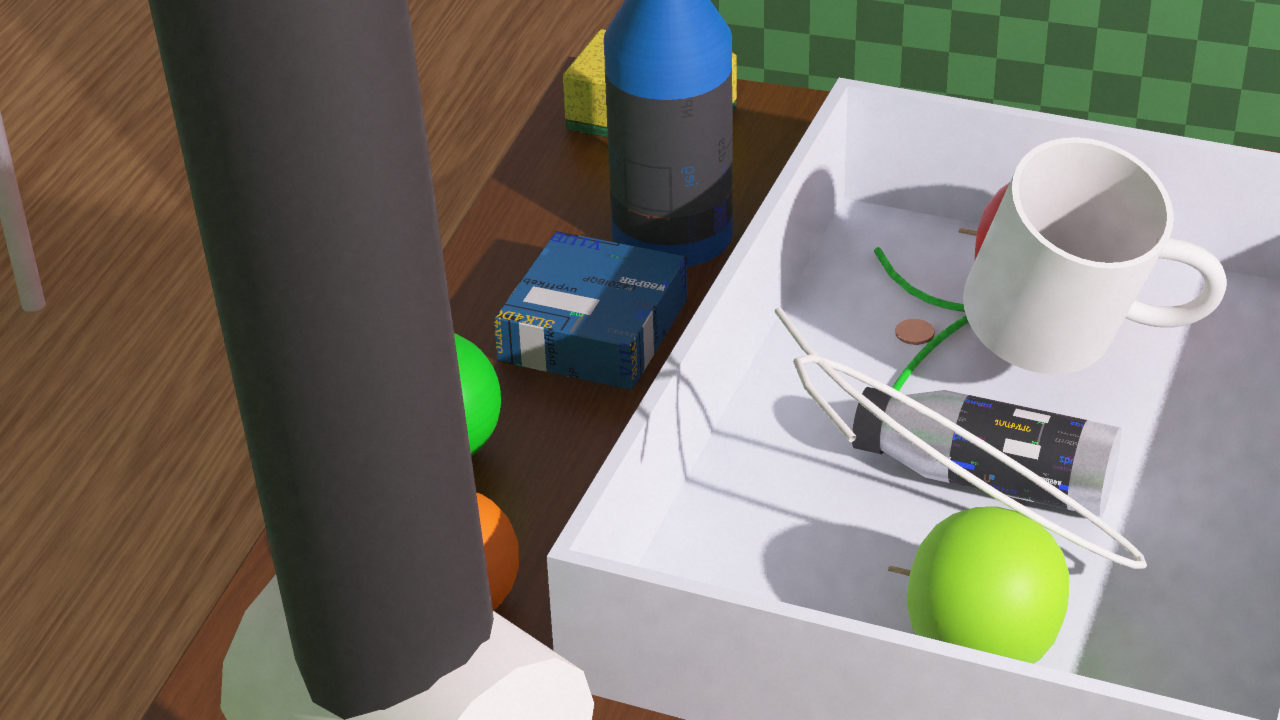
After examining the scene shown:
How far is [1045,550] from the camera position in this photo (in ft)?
3.08

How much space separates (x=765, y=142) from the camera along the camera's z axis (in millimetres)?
1315

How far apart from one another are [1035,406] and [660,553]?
209 mm

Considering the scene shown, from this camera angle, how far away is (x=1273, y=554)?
1.03 m

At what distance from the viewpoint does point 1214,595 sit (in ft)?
3.31

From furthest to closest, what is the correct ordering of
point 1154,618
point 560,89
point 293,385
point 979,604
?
point 560,89 → point 1154,618 → point 979,604 → point 293,385

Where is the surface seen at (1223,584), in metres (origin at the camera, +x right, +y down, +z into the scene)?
(0.259, 0.100, 1.013)

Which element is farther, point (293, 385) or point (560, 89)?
point (560, 89)

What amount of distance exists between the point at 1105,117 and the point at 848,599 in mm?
684

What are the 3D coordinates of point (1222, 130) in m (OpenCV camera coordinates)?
(0.402, -0.158, 1.572)

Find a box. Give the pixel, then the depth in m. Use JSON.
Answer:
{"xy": [592, 310], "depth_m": 1.144}

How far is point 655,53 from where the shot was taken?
114.4cm

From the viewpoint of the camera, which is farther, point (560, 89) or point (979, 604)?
point (560, 89)

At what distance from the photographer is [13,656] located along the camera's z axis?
2281 mm

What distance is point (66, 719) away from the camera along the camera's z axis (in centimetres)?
221.1

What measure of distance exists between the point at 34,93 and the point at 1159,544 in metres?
2.41

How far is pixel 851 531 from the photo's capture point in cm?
104.7

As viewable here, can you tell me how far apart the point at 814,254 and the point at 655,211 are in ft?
0.30
